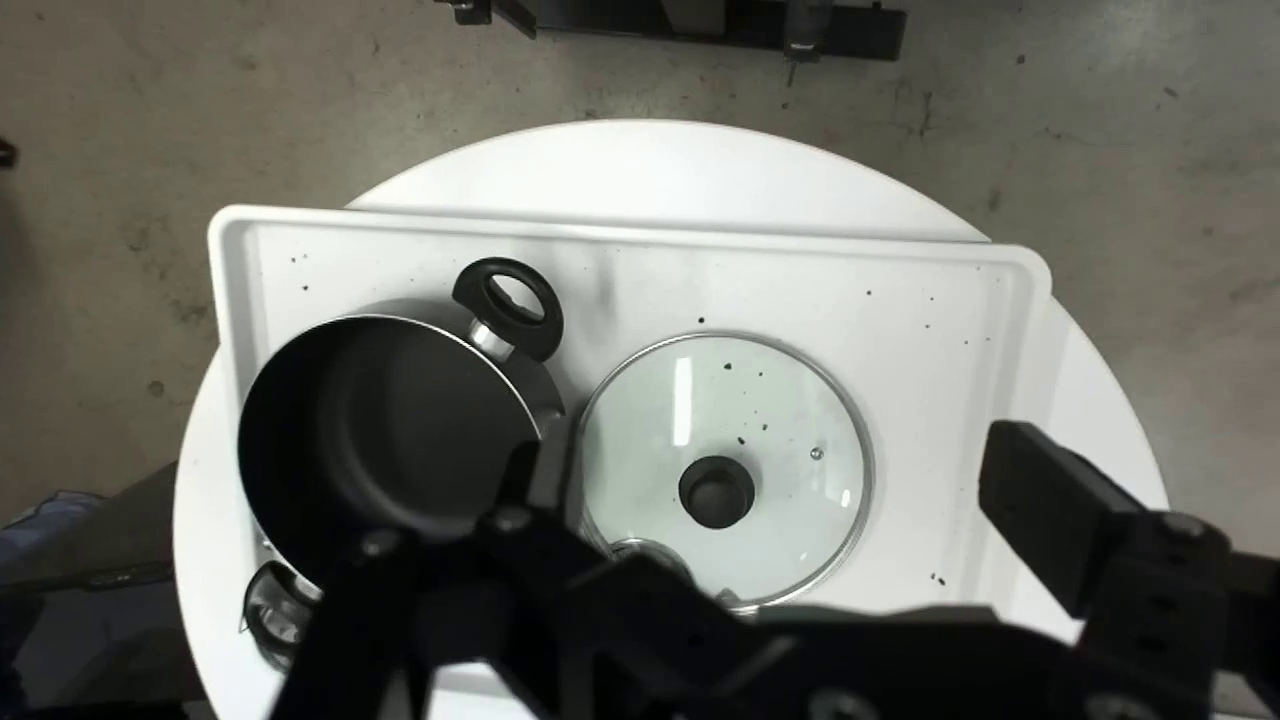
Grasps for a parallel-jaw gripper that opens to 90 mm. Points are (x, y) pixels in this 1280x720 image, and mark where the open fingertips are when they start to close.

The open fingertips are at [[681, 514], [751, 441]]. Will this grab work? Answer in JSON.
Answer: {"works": true}

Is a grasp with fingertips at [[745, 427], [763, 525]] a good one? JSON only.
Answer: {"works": false, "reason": "slips"}

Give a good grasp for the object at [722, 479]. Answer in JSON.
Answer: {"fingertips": [[668, 474], [766, 488]]}

